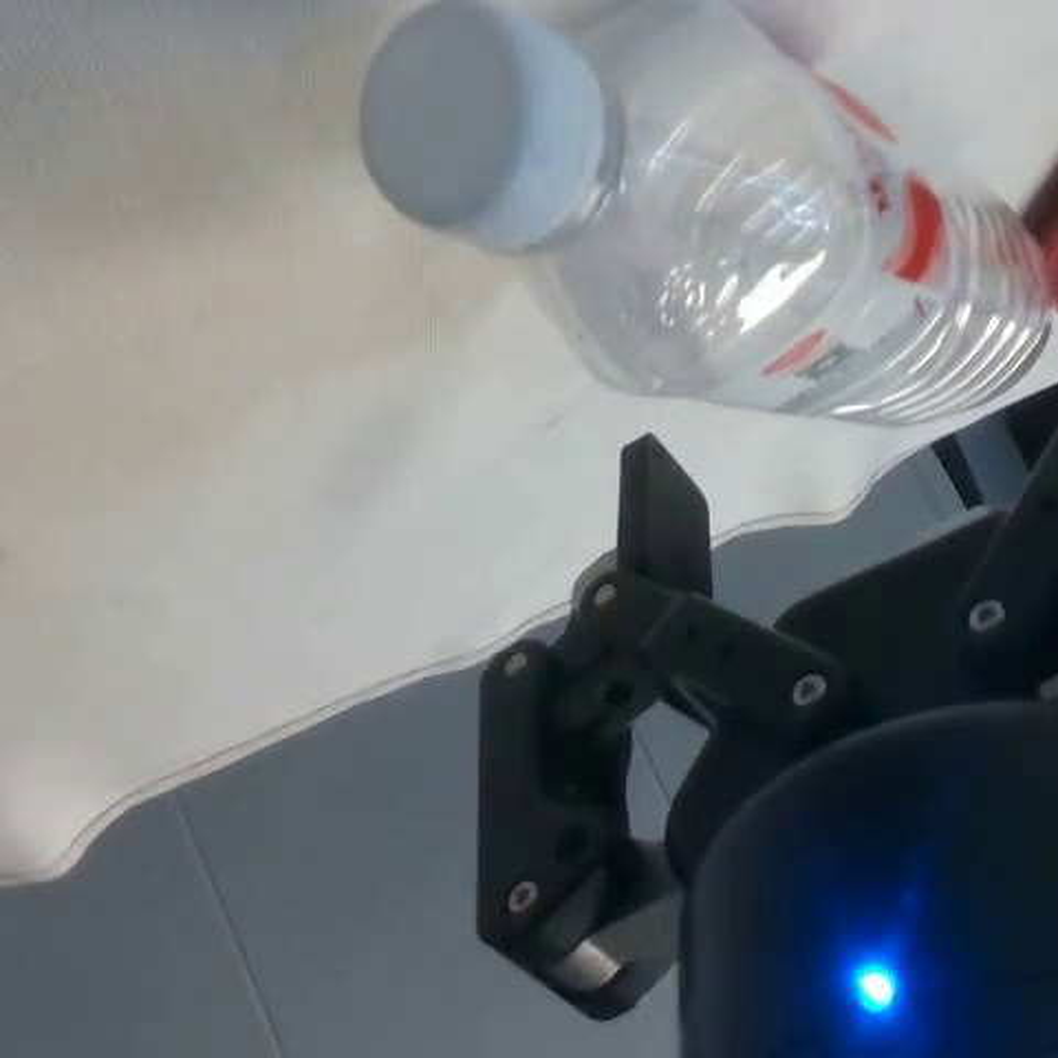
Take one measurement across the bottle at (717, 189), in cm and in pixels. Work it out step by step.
Physical span ≈ 6.3 cm
Opposite edges: (588, 367), (803, 71)
Apparent span = sqrt((803 - 588)^2 + (367 - 71)^2) = 366 px
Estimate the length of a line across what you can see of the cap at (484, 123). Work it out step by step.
Physical span ≈ 3.4 cm
Opposite edges: (366, 78), (600, 168)
Apparent span = sqrt((600 - 366)^2 + (168 - 78)^2) = 251 px
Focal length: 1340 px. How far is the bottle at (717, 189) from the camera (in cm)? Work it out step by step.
Distance = focal length * physical span / apparent span = 1340 * 6.3 / 366 = 23.1 cm
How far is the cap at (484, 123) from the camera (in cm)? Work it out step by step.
Distance = focal length * physical span / apparent span = 1340 * 3.4 / 251 = 18.2 cm
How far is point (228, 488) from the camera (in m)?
0.350
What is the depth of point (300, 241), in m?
0.259
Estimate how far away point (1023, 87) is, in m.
0.355
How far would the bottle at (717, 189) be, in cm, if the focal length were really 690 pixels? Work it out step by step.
Distance = focal length * physical span / apparent span = 690 * 6.3 / 366 = 11.9 cm
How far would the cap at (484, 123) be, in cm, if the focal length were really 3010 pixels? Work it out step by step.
Distance = focal length * physical span / apparent span = 3010 * 3.4 / 251 = 40.8 cm
